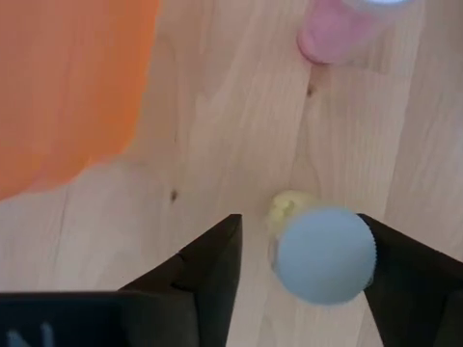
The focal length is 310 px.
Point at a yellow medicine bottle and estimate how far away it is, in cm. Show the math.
Location: (326, 254)
Edge pixels: (299, 298), (335, 205)
Apparent size = sqrt((335 - 299)^2 + (298 - 205)^2) = 100 px
Physical size ≈ 2.7 cm
Distance from the camera = focal length * physical size / apparent size = 310 * 2.7 / 100 = 8.4 cm
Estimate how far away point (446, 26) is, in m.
0.145
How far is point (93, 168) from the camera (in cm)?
13.6
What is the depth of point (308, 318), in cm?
14.9
